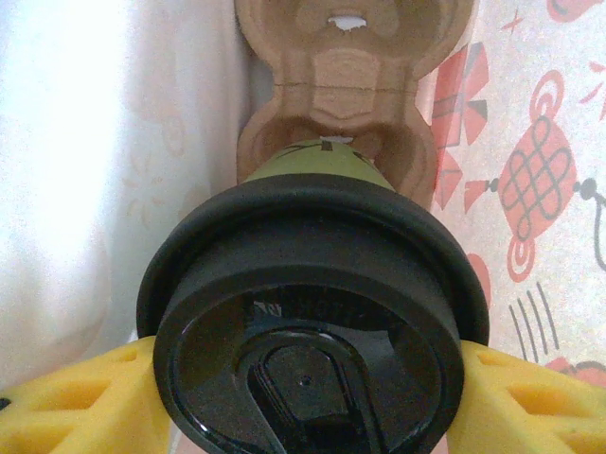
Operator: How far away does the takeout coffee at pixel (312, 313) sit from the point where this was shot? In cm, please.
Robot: The depth is 7.3 cm.
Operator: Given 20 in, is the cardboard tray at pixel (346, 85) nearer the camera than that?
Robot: yep
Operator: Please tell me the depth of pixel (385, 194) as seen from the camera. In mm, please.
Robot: Depth: 80 mm.
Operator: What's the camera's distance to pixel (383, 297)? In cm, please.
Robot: 6.7 cm, roughly.
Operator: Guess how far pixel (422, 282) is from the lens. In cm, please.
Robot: Depth: 7.4 cm.
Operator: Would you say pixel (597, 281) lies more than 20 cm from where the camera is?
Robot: nope
